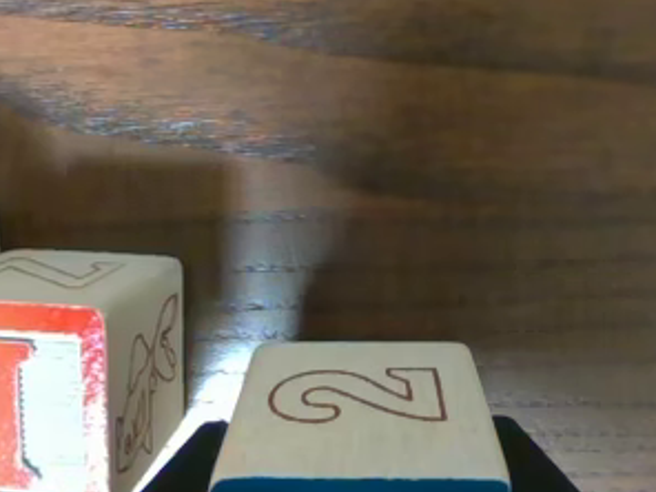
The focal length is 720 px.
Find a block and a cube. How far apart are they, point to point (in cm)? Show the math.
Block: at (360, 484), depth ≈ 7.1 cm
Cube: at (34, 340), depth ≈ 8.7 cm
Gap in the image plane ≈ 4.1 cm
Depth gap = 8.7 − 7.1 = 1.6 cm
Distance = √(gap in the image plane² + depth gap²) = √(4.1² + 1.6²) = 4.4 cm
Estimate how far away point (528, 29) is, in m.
0.106
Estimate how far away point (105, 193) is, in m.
0.116
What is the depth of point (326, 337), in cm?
11.6
